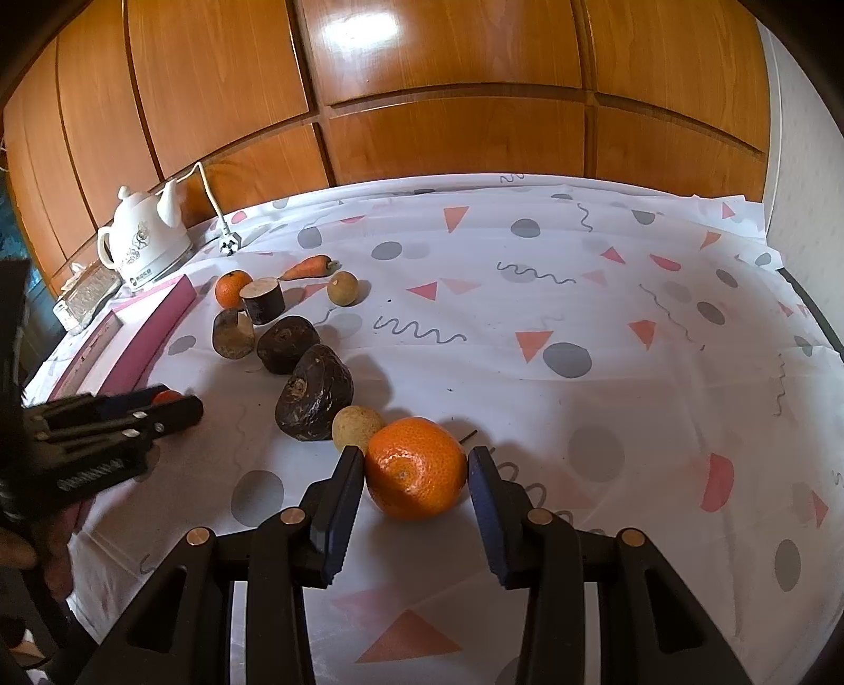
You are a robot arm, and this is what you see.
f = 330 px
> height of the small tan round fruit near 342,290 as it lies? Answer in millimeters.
approximately 20 mm
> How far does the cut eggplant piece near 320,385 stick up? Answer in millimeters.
approximately 29 mm
